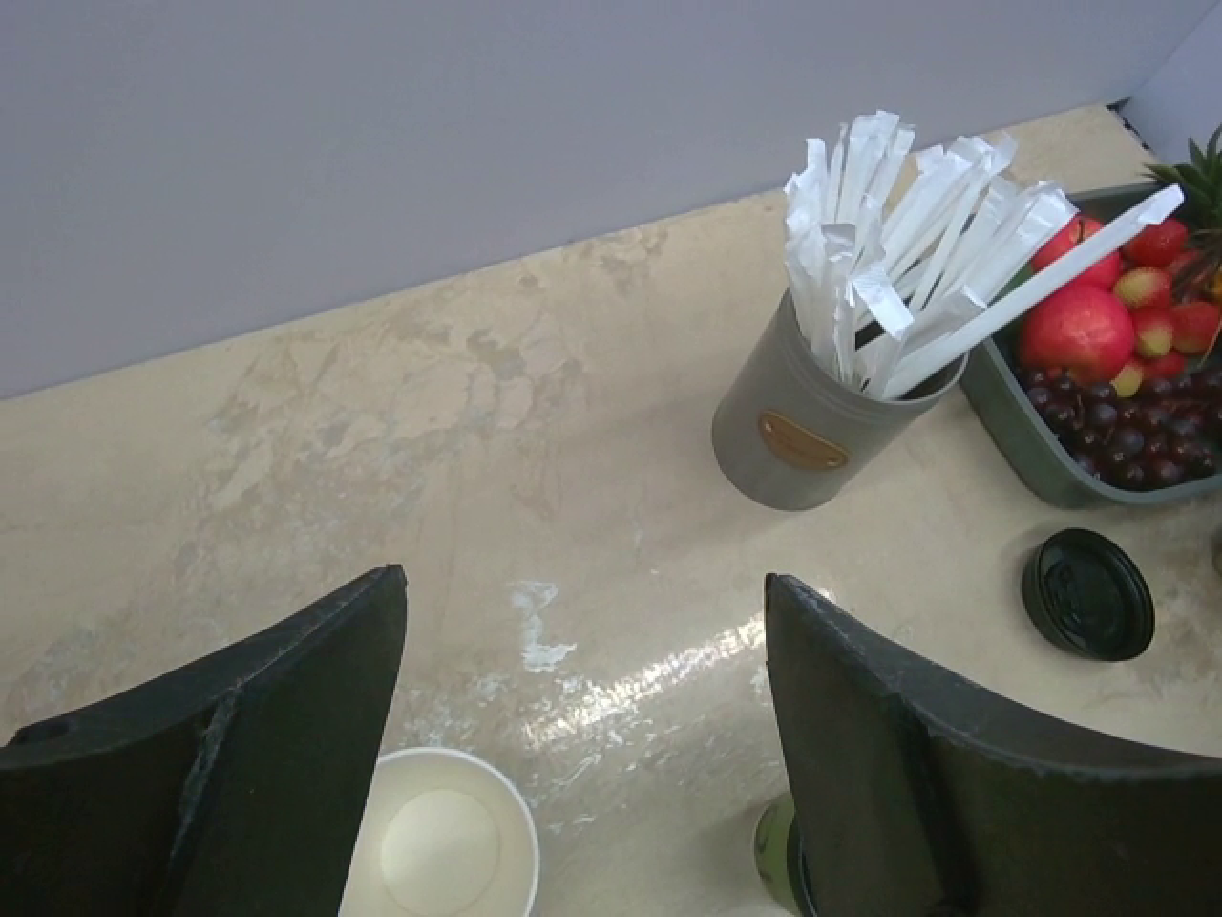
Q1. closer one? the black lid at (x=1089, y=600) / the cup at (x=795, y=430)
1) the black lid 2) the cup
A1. 2

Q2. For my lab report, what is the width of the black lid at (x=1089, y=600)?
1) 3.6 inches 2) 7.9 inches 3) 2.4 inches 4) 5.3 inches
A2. 1

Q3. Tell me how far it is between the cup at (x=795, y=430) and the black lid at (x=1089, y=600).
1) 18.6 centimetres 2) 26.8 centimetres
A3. 2

